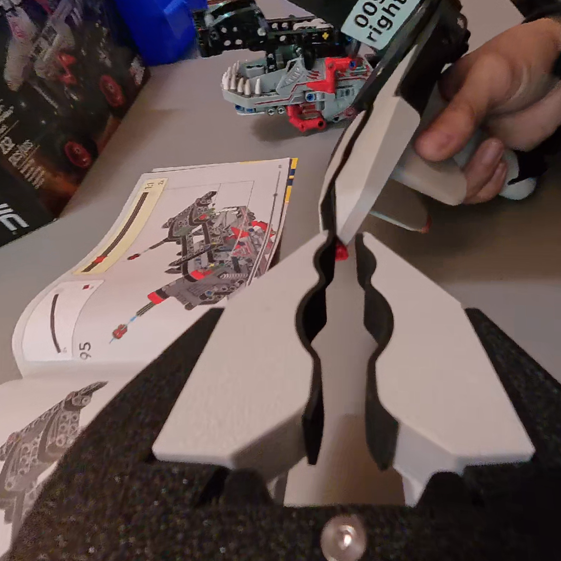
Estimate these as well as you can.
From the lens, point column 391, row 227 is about 241 millimeters away.
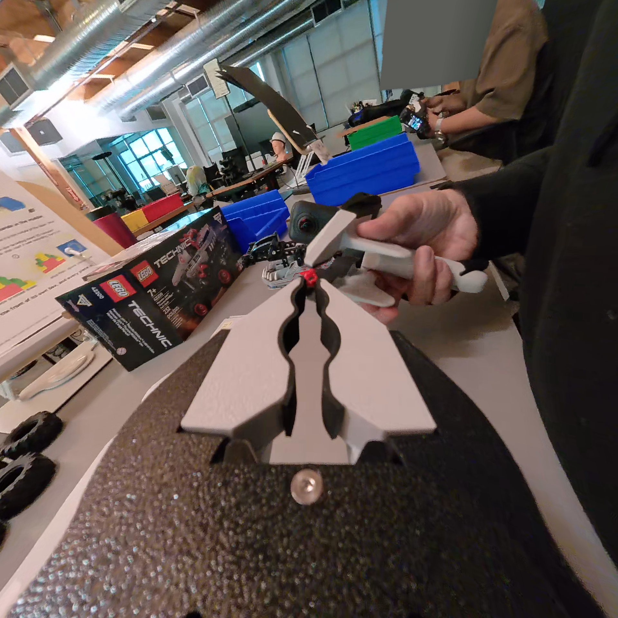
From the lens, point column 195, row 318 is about 445 millimeters away.
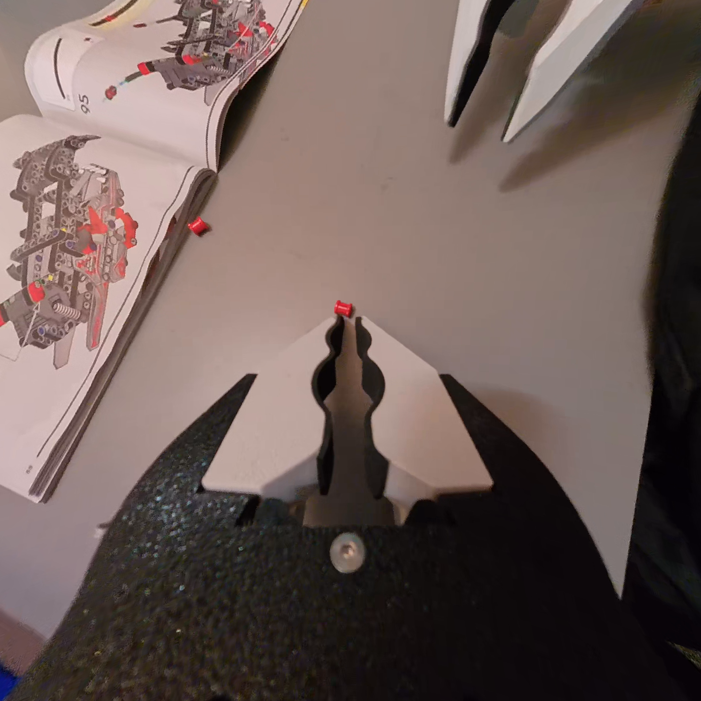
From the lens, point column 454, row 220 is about 163 millimeters away.
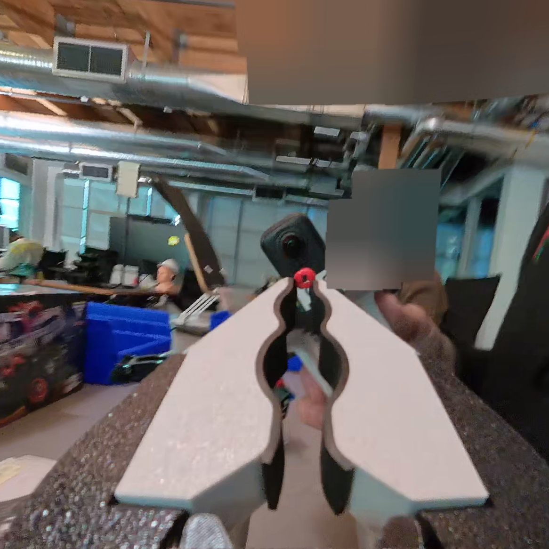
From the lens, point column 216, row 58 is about 4455 millimeters away.
